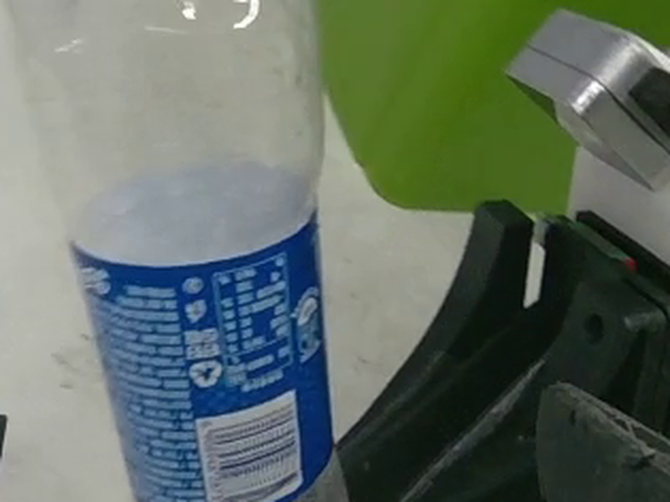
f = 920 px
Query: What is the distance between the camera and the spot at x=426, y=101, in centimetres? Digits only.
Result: 61.8
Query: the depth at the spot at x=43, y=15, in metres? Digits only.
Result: 0.186
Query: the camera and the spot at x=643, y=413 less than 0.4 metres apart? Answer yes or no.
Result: Yes
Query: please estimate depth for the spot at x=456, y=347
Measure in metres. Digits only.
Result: 0.285
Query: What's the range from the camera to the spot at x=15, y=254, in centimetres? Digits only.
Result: 52.9
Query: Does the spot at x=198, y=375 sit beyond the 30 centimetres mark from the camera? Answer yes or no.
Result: No
